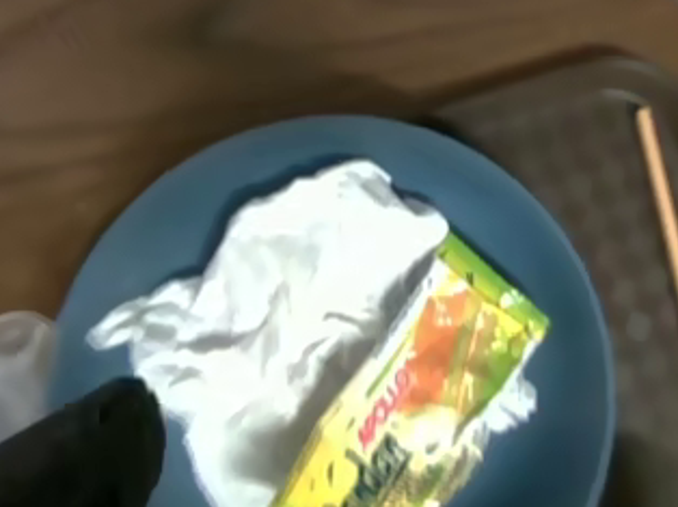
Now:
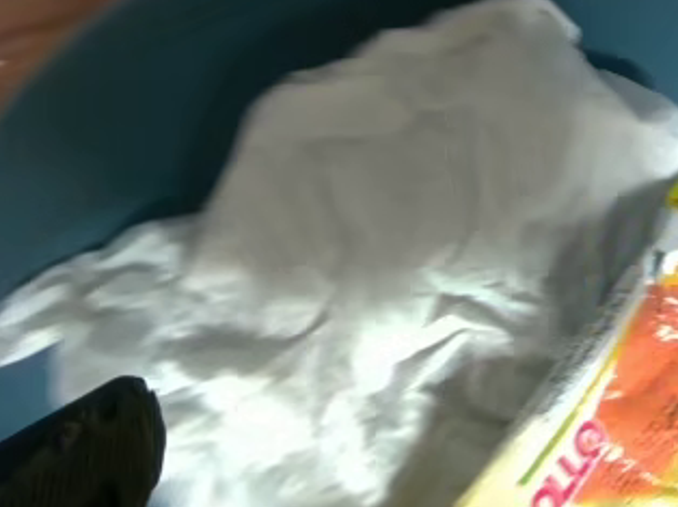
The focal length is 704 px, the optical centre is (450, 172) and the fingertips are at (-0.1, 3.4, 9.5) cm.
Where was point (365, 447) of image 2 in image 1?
[287, 390]
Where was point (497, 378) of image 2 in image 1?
[354, 353]
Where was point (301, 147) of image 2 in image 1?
[255, 238]
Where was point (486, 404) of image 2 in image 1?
[350, 365]
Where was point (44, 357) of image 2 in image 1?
[125, 344]
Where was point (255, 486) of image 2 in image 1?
[228, 423]
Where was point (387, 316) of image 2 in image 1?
[298, 320]
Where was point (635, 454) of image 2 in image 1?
[425, 383]
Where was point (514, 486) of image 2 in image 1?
[364, 401]
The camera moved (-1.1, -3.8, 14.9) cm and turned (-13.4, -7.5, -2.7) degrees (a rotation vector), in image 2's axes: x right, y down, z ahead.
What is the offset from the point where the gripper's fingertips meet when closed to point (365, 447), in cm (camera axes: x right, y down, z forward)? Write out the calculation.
Match in image 1: (287, 390)
Lens distortion: small
Without the rotation = (287, 390) rotated by (13.4, 7.5, 2.7) degrees = (381, 211)
Shift in y = 211 - 447 = -236 px
Pixels from centre = 211 - 172 = 39 px
Depth = (focal length · move down - pixels from centre · move ahead) / shift = (704 · (-3.8) - 39 · 14.9) / (-236) = (-2675.2 - 581.1) / (-236) = -3256.3 / (-236) = 13.8 cm
Right of the camera = (x - centre x) · depth / focal length = (365 - 450) · 13.8 / 704 = -1.7 cm
Down from the camera = (y - centre y) · depth / focal length = (447 - 172) · 13.8 / 704 = 5.4 cm
From the fingertips = (right, down, depth) - fingertips = (-1.7, 5.4, 13.8) - (-0.1, 3.4, 9.5) = (-1.6, 2.0, 4.3) cm
If I closed now, would that point be between the fingertips? no
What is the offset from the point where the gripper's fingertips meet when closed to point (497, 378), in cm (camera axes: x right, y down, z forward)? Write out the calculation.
Match in image 1: (354, 353)
Lens distortion: small
Without the rotation = (354, 353) rotated by (13.4, 7.5, 2.7) degrees = (444, 181)
Shift in y = 181 - 378 = -197 px
Pixels from centre = 181 - 172 = 9 px
Depth = (focal length · move down - pixels from centre · move ahead) / shift = (704 · (-3.8) - 9 · 14.9) / (-197) = (-2675.2 - 134.1) / (-197) = -2809.3 / (-197) = 14.3 cm
Right of the camera = (x - centre x) · depth / focal length = (497 - 450) · 14.3 / 704 = 1.0 cm
Down from the camera = (y - centre y) · depth / focal length = (378 - 172) · 14.3 / 704 = 4.2 cm
From the fingertips = (right, down, depth) - fingertips = (1.0, 4.2, 14.3) - (-0.1, 3.4, 9.5) = (1.1, 0.8, 4.8) cm
If I closed now, would that point be between the fingertips? no
